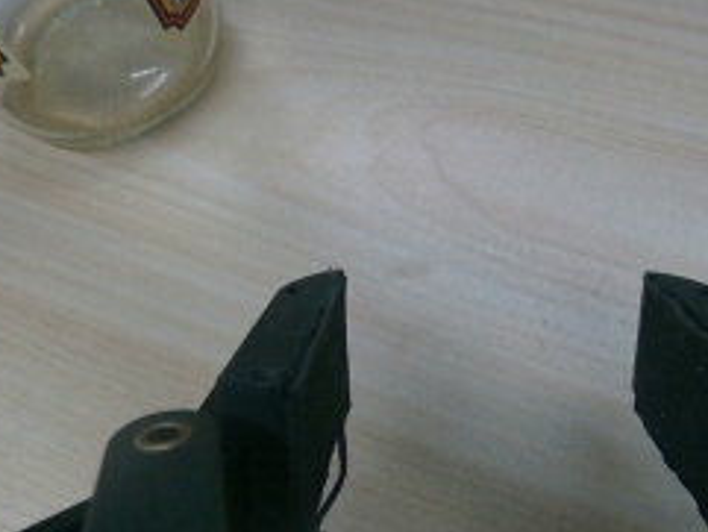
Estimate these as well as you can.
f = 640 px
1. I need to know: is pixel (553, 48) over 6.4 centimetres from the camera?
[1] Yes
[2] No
[1]
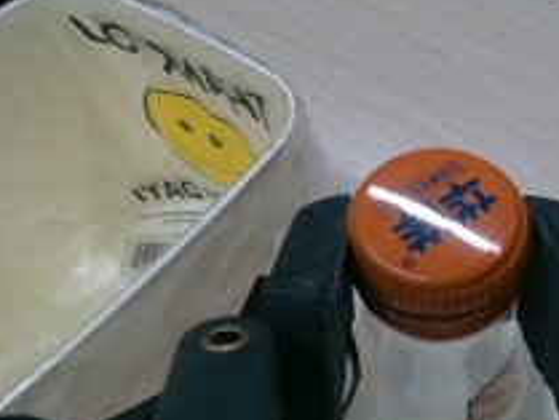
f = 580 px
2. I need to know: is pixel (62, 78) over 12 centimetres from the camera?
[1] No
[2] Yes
[2]
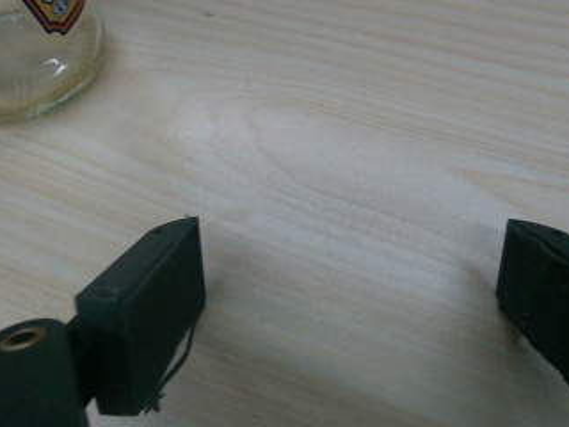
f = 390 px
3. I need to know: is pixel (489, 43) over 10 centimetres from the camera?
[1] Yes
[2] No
[1]
